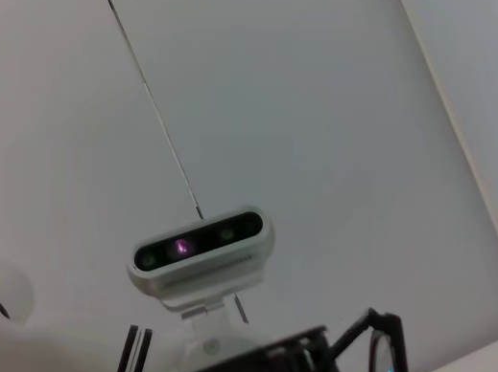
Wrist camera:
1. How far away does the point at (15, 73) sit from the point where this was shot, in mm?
726
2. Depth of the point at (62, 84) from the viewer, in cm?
73.3
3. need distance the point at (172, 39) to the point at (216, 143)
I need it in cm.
14.6
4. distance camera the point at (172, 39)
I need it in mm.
753
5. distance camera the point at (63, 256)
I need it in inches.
28.7
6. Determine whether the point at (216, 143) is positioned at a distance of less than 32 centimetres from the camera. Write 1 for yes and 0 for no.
0
